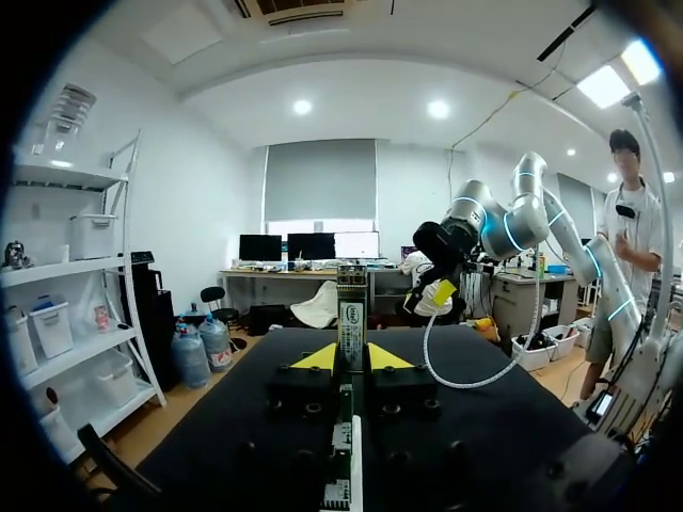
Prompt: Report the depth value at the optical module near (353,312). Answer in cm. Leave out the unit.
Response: 11.5

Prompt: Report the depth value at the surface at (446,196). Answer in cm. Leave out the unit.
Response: 290.2

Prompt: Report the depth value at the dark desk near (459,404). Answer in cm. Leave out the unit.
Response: 31.0

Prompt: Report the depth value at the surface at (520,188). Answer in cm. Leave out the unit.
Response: 44.1

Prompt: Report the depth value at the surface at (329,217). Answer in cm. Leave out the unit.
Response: 302.0

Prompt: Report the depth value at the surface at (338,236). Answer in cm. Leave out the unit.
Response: 289.4

